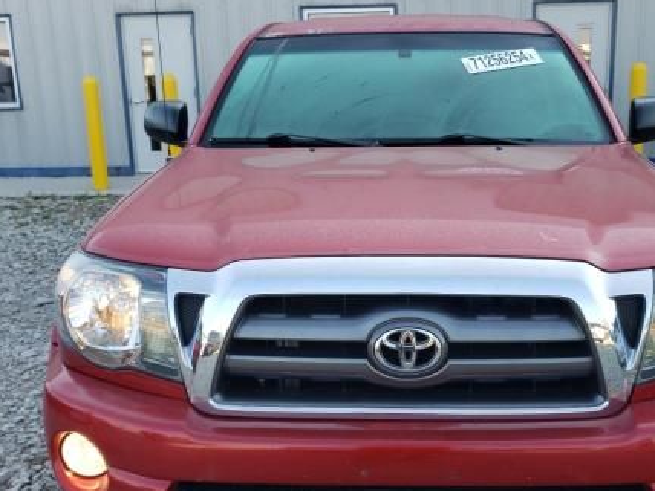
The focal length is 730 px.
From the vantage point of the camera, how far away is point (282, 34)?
11.2 ft

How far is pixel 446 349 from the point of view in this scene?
62.8 inches

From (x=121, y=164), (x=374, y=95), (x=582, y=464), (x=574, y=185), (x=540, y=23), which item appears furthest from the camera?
(x=121, y=164)

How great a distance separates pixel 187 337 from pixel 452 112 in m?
1.55

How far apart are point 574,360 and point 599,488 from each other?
0.98 ft

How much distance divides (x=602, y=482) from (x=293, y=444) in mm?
687

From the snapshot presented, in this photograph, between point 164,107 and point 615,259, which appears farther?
point 164,107

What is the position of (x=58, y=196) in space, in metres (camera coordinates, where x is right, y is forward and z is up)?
(-3.34, 9.46, 0.61)

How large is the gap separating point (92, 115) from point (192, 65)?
158cm

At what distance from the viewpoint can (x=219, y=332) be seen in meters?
1.66

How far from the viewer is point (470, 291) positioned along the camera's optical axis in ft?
5.18

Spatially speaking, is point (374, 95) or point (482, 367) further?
point (374, 95)

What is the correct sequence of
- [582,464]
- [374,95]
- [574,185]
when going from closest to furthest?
[582,464] → [574,185] → [374,95]

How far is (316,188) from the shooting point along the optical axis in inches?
82.2

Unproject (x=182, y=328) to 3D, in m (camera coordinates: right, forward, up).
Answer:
(-0.33, 1.72, -0.19)

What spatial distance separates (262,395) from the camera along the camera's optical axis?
67.3 inches

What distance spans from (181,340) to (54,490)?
1.51 m

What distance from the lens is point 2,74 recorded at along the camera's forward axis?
1082 centimetres

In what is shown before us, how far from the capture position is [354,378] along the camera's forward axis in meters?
1.66

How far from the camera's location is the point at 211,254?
1743mm

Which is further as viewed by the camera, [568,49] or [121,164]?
[121,164]

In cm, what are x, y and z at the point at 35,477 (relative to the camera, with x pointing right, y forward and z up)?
(-114, 296, -91)

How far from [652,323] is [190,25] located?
9.51 m
